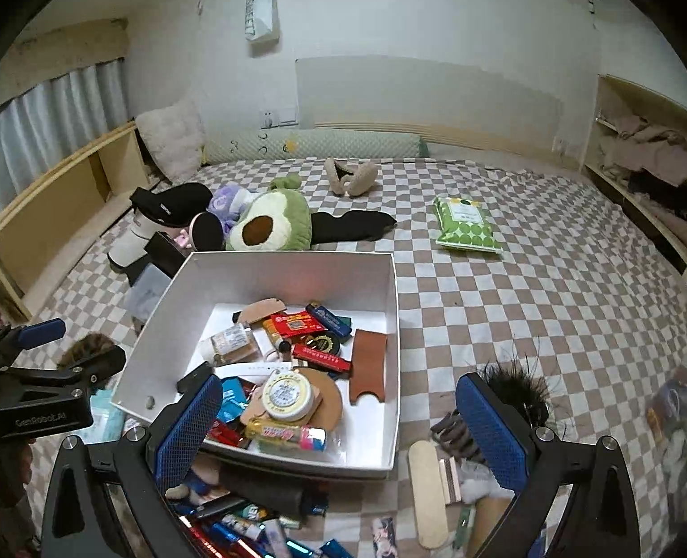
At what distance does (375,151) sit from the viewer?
94.6cm

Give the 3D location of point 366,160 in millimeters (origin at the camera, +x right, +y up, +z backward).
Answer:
(82, 420, -912)

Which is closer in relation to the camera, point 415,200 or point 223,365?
point 223,365

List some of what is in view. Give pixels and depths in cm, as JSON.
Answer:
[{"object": "bed", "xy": [539, 300], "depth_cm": 43.4}]

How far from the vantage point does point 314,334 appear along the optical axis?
0.38 meters

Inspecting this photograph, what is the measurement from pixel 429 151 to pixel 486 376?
955mm

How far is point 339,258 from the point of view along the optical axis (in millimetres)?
368

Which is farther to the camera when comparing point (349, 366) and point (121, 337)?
point (121, 337)

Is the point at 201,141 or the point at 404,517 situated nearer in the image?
the point at 404,517

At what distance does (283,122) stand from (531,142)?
1.12m

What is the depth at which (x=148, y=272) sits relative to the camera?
385 millimetres

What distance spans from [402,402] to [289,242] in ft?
1.02

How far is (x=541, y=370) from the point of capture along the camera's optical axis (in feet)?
1.08

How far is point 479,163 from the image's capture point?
2.921ft

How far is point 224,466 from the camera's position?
0.783 ft

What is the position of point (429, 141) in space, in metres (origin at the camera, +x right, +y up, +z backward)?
(0.366, 0.593, -1.039)

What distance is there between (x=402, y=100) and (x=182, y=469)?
1.20m

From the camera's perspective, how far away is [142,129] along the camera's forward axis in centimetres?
69.7
